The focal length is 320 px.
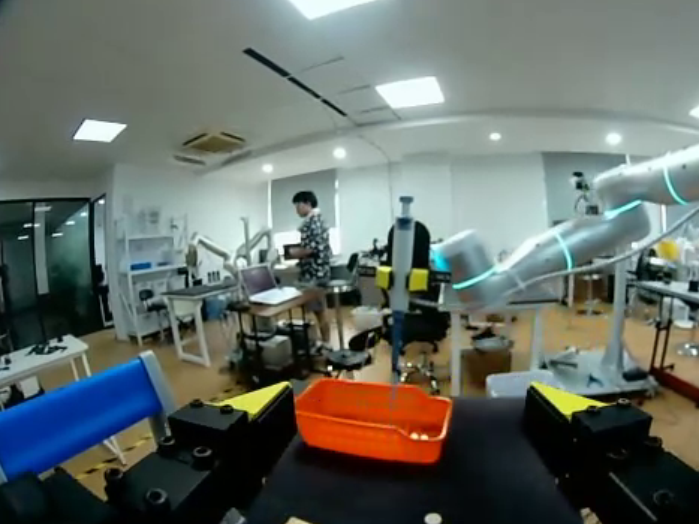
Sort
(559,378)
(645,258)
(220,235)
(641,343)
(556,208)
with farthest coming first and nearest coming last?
1. (220,235)
2. (556,208)
3. (645,258)
4. (641,343)
5. (559,378)

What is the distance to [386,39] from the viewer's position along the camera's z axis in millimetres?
1948

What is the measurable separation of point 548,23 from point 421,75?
4.279 ft

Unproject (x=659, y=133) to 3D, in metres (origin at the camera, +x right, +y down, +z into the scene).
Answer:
(4.032, -1.842, 2.456)

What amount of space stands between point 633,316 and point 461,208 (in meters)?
3.22

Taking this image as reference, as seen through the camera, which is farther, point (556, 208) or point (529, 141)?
point (556, 208)

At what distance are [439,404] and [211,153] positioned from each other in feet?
16.08

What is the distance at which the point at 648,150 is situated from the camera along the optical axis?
3203 millimetres

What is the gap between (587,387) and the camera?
5.083ft

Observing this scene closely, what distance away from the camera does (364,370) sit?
2.67m

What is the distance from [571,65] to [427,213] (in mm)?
3508

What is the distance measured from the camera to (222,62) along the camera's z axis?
2.03m

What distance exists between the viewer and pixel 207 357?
293.2 cm

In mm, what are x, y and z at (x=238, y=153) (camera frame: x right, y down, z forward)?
(-1796, -1685, 4608)

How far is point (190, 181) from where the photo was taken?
4.98m

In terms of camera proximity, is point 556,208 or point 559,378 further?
point 556,208

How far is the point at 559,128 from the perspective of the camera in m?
3.21

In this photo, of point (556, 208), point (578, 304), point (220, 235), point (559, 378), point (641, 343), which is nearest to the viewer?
point (559, 378)

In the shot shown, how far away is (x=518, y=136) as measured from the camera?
3815 millimetres

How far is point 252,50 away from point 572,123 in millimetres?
3616

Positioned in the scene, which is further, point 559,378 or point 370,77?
point 370,77

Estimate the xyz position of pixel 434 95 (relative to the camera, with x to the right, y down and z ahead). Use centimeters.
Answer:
(79.7, -170.9, 282.5)

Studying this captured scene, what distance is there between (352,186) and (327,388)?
5.36 meters
